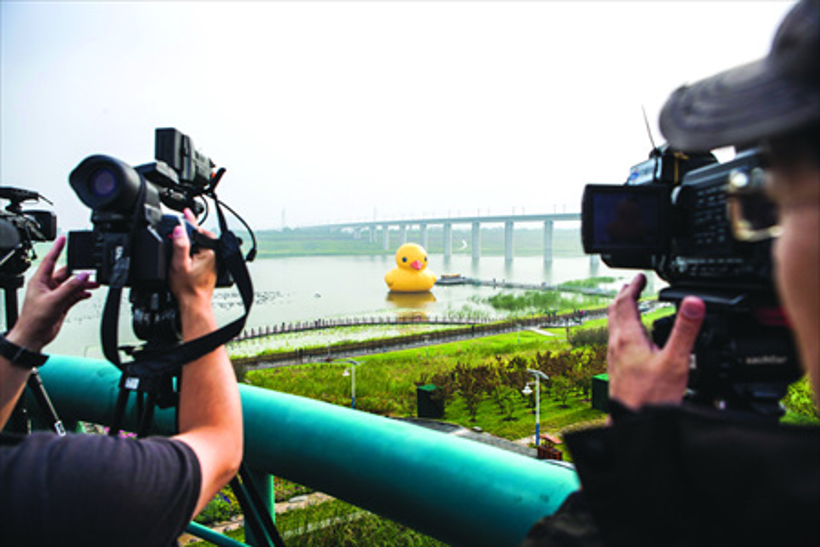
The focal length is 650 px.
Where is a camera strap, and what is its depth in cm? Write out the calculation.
Pixel: (177, 356)
Opposite edges: (112, 433), (235, 237)
Apparent size = sqrt((235 - 112)^2 + (433 - 237)^2) = 231 px
True size: about 28.5 cm
Distance from the camera = focal length * true size / apparent size = 650 * 28.5 / 231 = 80.2 cm
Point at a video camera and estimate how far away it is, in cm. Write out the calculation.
Pixel: (702, 268)
Opposite edges: (644, 163), (780, 414)
Apparent size = sqrt((780 - 644)^2 + (414 - 163)^2) = 285 px
True size: about 31.5 cm
Distance from the camera = focal length * true size / apparent size = 650 * 31.5 / 285 = 71.8 cm
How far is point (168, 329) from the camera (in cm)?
86.1
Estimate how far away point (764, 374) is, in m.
0.67
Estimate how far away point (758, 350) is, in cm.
66.6
